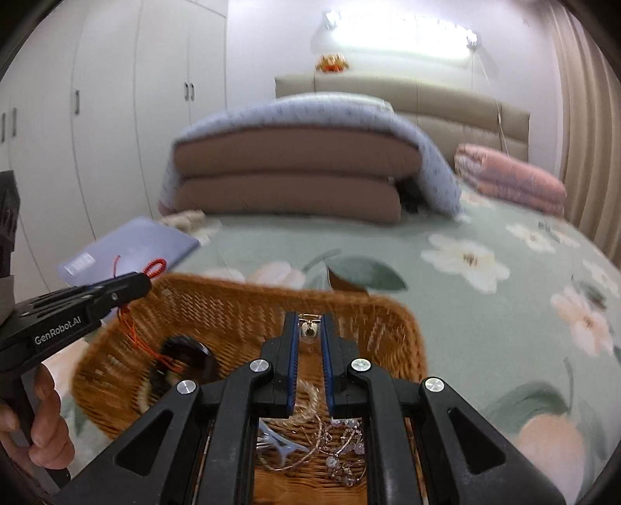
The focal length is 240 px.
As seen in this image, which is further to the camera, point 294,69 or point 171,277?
point 294,69

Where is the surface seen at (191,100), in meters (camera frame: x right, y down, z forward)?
(-0.818, -1.096, 1.231)

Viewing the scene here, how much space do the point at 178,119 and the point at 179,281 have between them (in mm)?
1497

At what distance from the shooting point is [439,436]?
0.142ft

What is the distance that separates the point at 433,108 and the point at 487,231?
1151 mm

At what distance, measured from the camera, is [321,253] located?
417 millimetres

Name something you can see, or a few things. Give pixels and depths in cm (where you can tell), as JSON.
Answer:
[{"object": "crystal chain", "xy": [341, 463]}, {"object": "small gold-coloured metal charm", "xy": [309, 331], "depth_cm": 12.0}, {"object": "red cord", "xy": [128, 323]}, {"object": "dark bangle", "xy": [187, 360]}, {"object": "pink quilt", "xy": [508, 179]}, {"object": "blue hair clip", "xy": [279, 443], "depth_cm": 13.0}]

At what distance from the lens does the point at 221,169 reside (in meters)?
0.543

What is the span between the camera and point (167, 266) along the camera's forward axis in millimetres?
364

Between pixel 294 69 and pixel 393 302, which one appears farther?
pixel 294 69

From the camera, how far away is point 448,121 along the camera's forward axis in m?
1.176

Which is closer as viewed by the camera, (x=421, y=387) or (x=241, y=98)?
(x=421, y=387)

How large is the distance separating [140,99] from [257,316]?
4.655 ft

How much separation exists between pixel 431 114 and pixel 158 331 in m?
1.699

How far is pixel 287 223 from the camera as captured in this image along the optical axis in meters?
0.539

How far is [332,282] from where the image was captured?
1.127ft

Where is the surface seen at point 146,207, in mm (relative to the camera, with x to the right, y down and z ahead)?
(-934, -295, 1110)

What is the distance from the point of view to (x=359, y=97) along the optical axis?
36.39 inches
